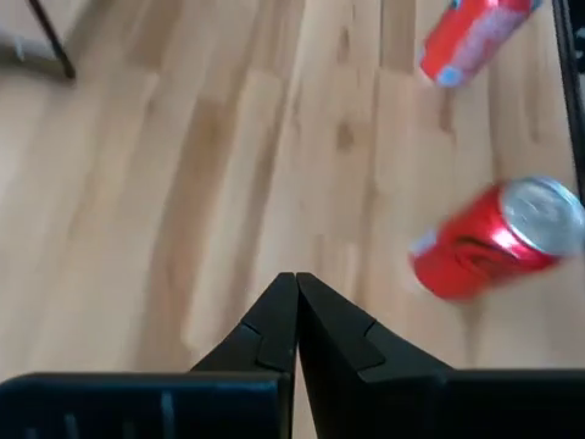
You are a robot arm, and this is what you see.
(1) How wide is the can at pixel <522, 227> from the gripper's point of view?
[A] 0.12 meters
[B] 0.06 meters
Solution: [B]
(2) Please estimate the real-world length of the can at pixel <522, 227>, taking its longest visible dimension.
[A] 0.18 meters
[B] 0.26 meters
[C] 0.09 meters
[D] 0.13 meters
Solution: [D]
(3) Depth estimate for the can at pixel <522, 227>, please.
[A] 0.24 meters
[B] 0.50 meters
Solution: [A]
